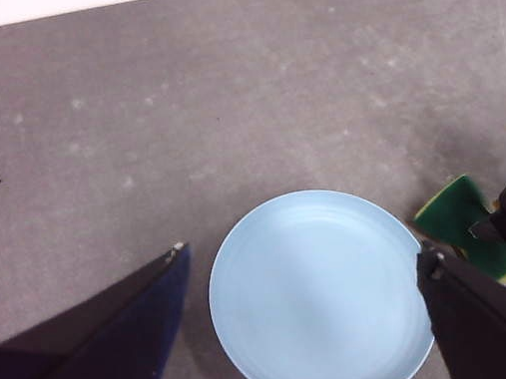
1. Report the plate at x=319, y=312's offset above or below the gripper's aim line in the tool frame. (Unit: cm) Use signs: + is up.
-19.4
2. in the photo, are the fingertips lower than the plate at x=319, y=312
no
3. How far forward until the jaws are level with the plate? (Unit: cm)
22.0
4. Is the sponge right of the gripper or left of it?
right
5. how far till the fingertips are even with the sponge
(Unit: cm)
30.2
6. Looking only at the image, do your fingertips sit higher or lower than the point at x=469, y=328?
higher
